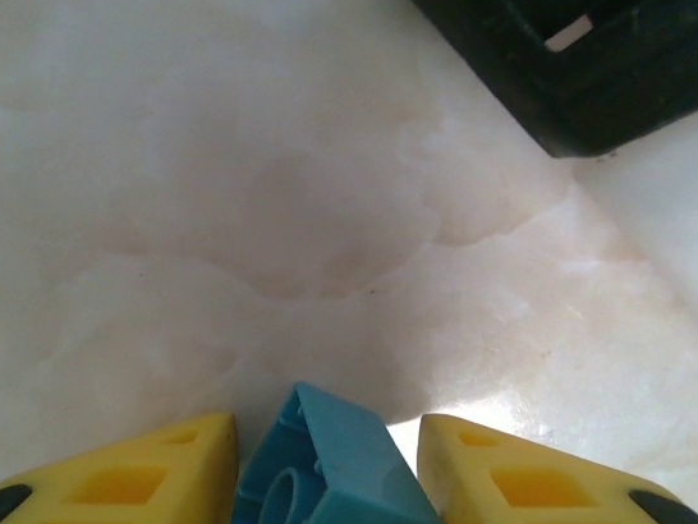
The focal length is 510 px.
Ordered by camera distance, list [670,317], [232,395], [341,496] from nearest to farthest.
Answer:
[341,496] < [232,395] < [670,317]

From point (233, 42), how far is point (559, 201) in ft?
0.220

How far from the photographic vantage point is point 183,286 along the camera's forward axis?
85 mm

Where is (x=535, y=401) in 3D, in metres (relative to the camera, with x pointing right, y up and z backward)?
(0.039, -0.030, -0.109)

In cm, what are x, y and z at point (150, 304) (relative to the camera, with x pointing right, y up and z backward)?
(-3.4, -0.7, -8.5)

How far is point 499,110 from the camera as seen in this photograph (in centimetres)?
9.2

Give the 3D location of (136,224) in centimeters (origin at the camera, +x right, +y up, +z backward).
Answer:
(-3.5, 0.6, -8.1)

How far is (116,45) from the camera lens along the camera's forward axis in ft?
0.246

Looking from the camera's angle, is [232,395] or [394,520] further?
[232,395]

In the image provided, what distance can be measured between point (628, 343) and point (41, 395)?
11.6 centimetres

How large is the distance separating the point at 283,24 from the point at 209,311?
5.0cm

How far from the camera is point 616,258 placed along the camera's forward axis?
0.105m

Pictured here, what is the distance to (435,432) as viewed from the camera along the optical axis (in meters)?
0.084

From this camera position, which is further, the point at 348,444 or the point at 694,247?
the point at 694,247

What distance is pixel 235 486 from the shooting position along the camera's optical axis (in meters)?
0.092

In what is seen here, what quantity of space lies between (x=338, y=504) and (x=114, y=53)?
0.074 m

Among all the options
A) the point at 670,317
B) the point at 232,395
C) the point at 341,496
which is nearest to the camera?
the point at 341,496

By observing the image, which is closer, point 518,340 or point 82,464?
point 82,464

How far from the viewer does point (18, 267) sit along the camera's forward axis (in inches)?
3.08

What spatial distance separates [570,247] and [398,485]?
0.058m

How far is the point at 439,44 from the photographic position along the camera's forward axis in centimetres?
8.7

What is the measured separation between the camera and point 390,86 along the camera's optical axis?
0.284 feet

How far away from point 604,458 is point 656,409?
0.053ft
